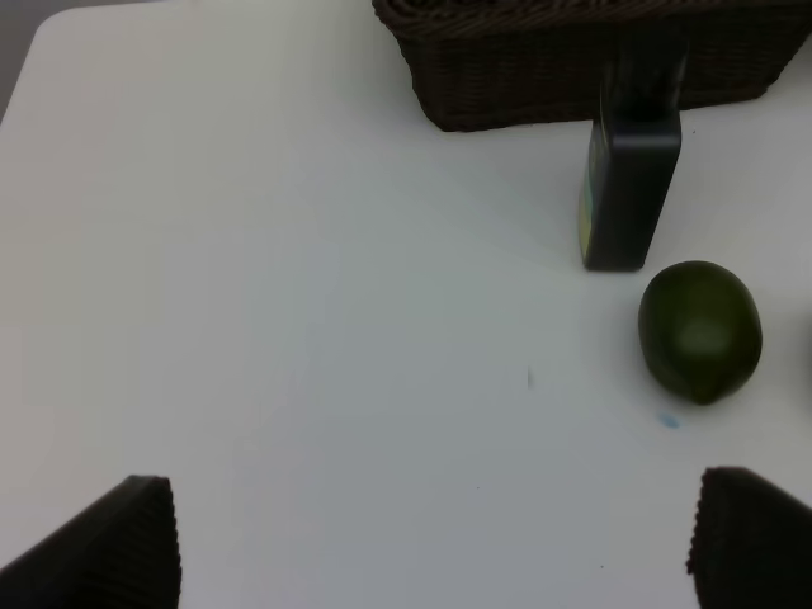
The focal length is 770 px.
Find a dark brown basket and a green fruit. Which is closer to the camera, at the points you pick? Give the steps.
Dark brown basket: pixel (495, 64), depth ≈ 46.1 cm
Green fruit: pixel (698, 322), depth ≈ 37.1 cm
Comparison: 37.1 < 46.1
Answer: green fruit
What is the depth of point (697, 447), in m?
0.38
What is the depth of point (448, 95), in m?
0.48
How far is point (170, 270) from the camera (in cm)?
45.9
